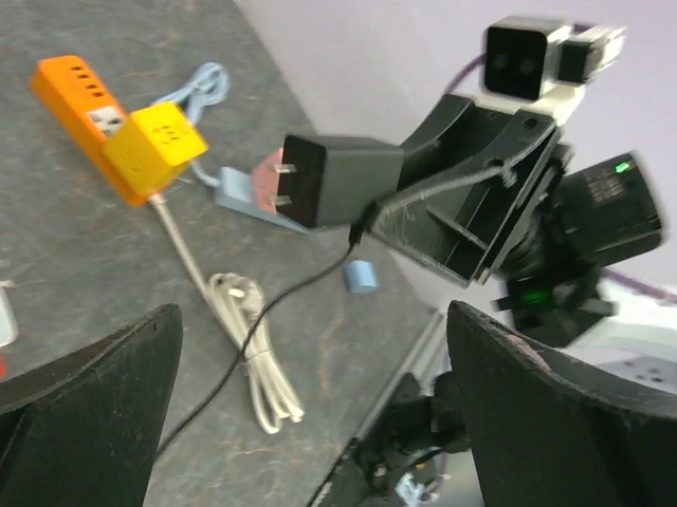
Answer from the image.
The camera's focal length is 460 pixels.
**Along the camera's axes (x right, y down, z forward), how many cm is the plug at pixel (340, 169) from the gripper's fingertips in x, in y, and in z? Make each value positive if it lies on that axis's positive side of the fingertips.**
1.0, -5.2, 2.9

